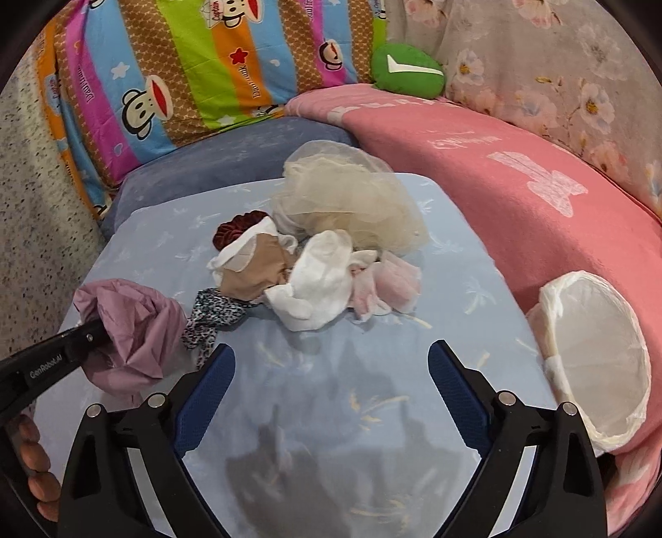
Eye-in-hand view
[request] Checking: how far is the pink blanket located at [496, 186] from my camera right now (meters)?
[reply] roughly 0.352 metres
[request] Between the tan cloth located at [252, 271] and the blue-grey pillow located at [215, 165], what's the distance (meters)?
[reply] roughly 0.498 metres
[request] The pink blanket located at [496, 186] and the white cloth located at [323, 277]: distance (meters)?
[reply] roughly 0.359 metres
